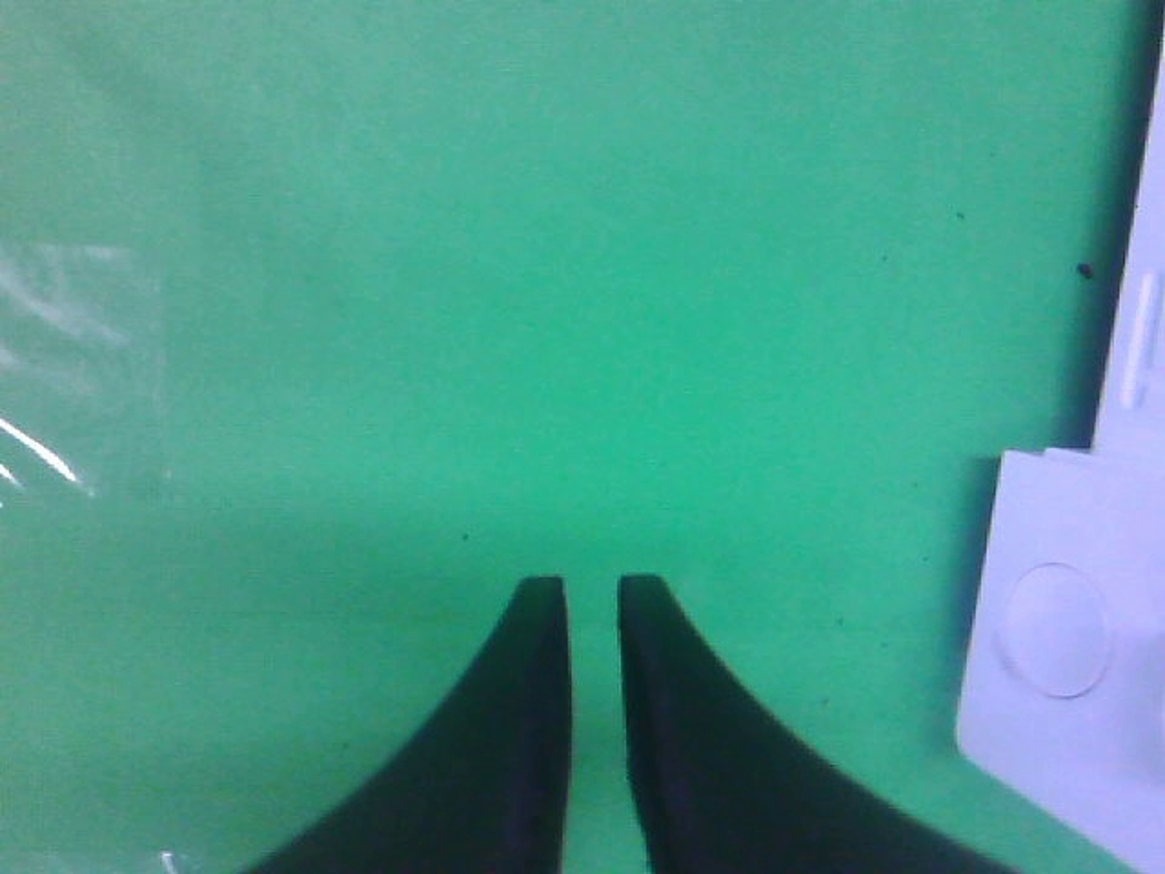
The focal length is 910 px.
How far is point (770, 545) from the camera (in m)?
0.278
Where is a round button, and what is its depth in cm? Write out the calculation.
Location: (1058, 641)
Opposite edges: (1056, 565), (1056, 696)
Apparent size = 696 - 565 = 131 px
Actual size ≈ 3.2 cm
Depth = focal length × actual size / apparent size = 910 × 3.2 / 131 = 22.2 cm
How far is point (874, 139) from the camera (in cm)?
26.8
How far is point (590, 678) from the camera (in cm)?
26.4
